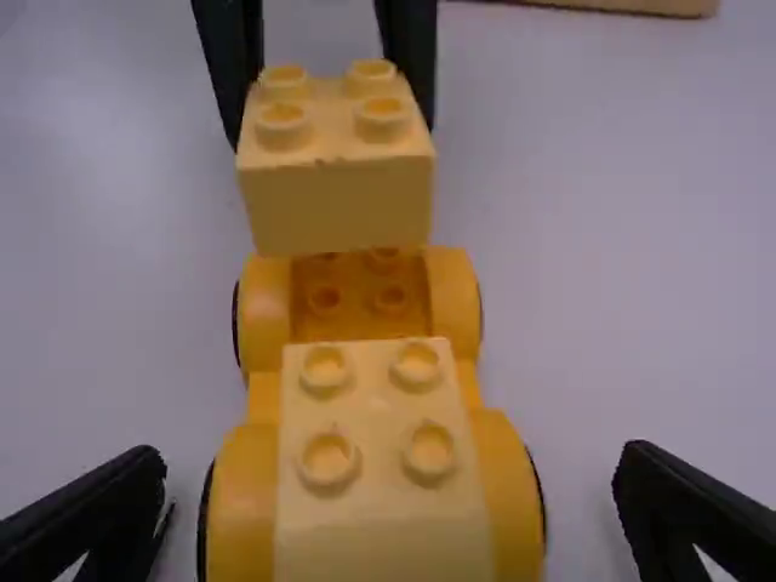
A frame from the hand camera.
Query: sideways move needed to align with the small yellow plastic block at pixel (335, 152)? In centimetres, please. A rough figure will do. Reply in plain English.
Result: The lateral move that lines the hand up with the small yellow plastic block at pixel (335, 152) is 1 centimetre to the left.
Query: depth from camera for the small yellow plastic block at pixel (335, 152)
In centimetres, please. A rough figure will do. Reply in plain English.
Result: The picture puts the small yellow plastic block at pixel (335, 152) at a depth of 8 centimetres.
